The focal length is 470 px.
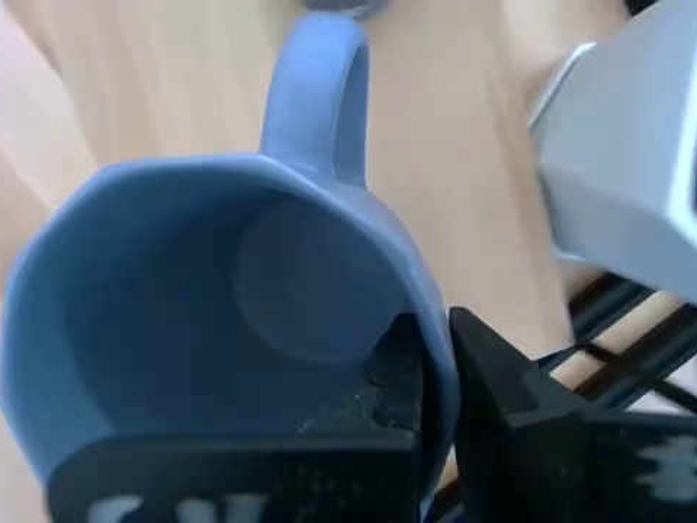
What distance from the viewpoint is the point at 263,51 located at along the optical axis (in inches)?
8.17

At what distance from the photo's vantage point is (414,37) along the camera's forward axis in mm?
213

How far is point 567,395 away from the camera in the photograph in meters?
0.065

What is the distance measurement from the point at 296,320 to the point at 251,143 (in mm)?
106

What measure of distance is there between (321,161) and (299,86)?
1.5cm

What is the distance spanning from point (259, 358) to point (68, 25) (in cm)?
17.3

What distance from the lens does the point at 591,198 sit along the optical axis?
192mm

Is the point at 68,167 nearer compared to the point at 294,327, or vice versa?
the point at 294,327

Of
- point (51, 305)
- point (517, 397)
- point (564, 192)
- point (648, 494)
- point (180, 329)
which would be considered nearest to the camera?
point (648, 494)

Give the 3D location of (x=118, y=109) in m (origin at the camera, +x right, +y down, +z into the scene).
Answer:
(-0.100, -0.066, 0.209)

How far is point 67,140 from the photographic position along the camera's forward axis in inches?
9.50

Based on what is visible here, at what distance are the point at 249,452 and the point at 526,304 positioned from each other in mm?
226

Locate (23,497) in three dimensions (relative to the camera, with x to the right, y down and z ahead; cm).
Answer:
(-17.5, 12.7, 26.1)

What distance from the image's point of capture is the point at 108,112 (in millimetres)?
210

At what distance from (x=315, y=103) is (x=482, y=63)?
0.165 meters

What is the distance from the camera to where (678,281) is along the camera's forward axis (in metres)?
0.182

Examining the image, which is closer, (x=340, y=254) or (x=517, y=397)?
(x=517, y=397)

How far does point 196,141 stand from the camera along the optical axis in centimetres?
21.0

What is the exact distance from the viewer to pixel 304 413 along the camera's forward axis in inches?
5.15

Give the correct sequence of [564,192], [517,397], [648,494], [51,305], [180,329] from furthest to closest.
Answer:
1. [564,192]
2. [180,329]
3. [51,305]
4. [517,397]
5. [648,494]

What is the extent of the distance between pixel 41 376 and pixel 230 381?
47 millimetres

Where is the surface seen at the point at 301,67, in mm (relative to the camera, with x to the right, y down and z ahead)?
(-9, -36, 87)
